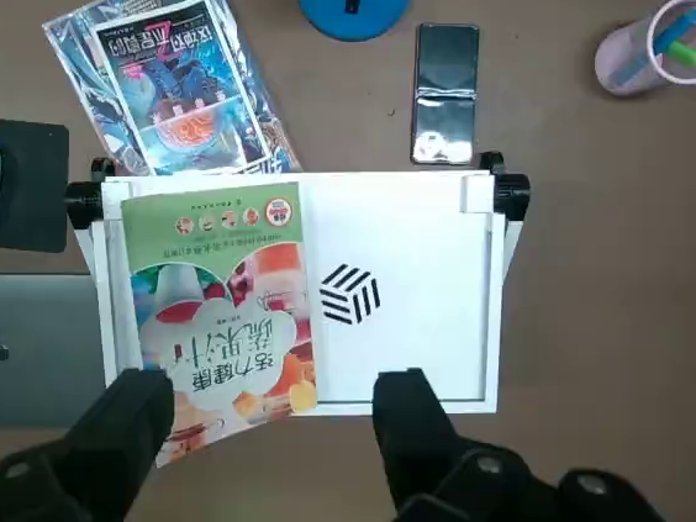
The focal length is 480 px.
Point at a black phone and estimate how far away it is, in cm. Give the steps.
Pixel: (446, 110)
Endpoints: (414, 93), (476, 96)
Size in the image = √((476 - 414)² + (96 - 93)²) = 62 px
True size ≈ 7.7 cm
Distance = focal length × true size / size in the image = 480 × 7.7 / 62 = 59.6 cm
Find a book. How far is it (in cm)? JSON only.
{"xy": [221, 300], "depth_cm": 44.8}
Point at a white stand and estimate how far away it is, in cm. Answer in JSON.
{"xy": [414, 288], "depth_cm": 50.5}
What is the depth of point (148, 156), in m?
0.59
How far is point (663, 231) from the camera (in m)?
0.61
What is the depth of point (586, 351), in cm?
63.2
